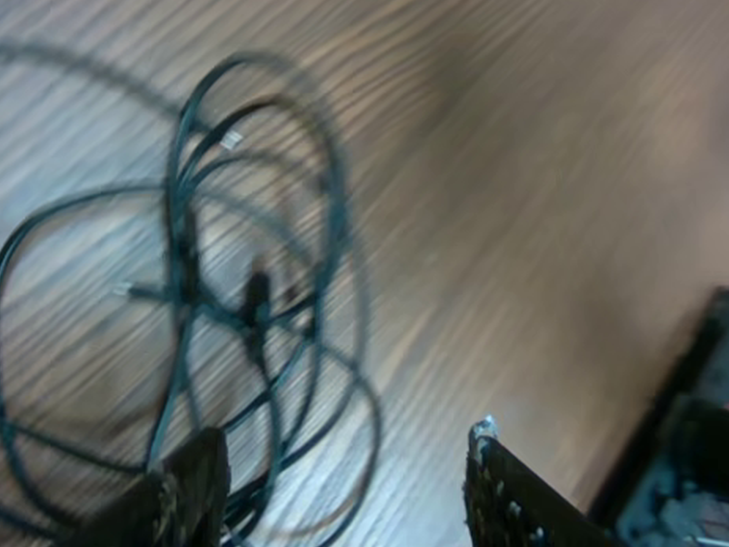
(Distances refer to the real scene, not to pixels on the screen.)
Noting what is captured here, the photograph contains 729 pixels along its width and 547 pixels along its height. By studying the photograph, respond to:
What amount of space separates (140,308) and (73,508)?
0.097 meters

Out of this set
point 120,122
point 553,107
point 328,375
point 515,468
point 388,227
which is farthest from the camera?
point 553,107

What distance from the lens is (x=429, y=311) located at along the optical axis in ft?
1.071

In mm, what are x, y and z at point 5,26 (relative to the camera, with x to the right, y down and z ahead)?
(-166, -114, 231)

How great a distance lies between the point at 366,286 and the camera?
1.008 ft

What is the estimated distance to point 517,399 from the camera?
14.02 inches

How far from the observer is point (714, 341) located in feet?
1.435

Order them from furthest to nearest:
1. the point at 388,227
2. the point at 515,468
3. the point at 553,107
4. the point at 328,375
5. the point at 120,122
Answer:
the point at 553,107
the point at 388,227
the point at 328,375
the point at 120,122
the point at 515,468

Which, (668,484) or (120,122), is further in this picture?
(668,484)

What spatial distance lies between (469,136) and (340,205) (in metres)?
0.111

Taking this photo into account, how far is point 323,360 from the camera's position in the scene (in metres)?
0.292

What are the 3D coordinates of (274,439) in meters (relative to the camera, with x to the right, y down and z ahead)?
(-0.049, 0.090, 0.276)

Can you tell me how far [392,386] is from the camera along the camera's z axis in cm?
31.2

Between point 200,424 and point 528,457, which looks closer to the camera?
point 200,424

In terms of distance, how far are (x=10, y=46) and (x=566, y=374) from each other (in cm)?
38.9

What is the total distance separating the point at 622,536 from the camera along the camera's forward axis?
0.362m

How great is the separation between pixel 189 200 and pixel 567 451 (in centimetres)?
31.3

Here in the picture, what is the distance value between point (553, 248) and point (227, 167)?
0.789 ft

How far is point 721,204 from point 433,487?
1.267ft

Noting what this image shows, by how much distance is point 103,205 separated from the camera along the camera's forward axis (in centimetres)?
24.5

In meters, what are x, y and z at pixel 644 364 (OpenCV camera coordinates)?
(0.229, 0.075, 0.419)

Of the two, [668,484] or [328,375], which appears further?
[668,484]

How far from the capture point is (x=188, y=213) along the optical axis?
26.3 centimetres
